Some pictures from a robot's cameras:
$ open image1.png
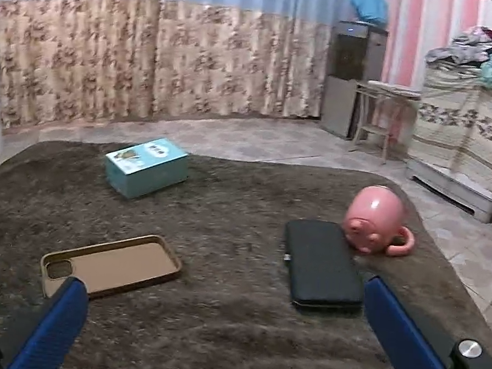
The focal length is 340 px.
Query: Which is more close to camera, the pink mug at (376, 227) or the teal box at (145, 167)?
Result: Of the teal box at (145, 167) and the pink mug at (376, 227), the one nearer the lens is the pink mug.
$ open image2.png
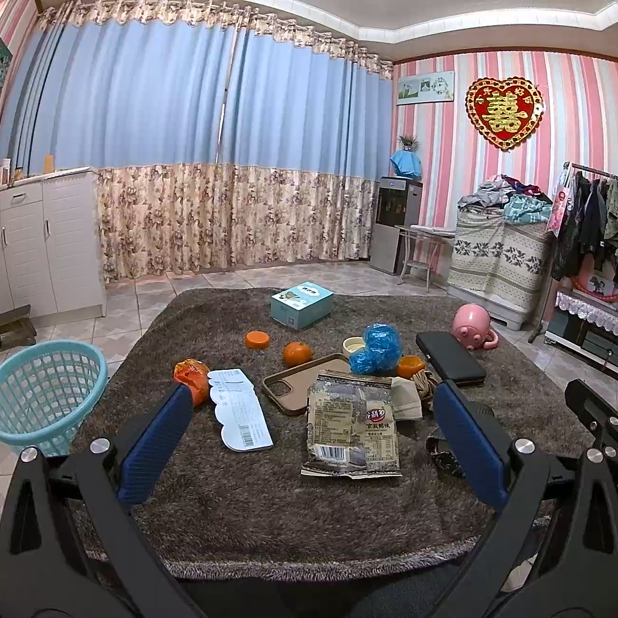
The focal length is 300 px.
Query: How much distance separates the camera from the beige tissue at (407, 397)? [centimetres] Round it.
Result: The range from the camera to the beige tissue at (407, 397) is 33 centimeters.
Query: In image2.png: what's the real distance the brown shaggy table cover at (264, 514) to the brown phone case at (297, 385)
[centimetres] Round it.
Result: distance from the brown shaggy table cover at (264, 514) to the brown phone case at (297, 385) is roughly 20 centimeters
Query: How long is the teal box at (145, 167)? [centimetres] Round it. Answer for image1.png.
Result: The longest visible dimension of the teal box at (145, 167) is 13 centimeters.
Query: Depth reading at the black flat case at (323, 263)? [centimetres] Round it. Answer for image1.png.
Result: From the lens, the black flat case at (323, 263) is about 37 centimeters away.
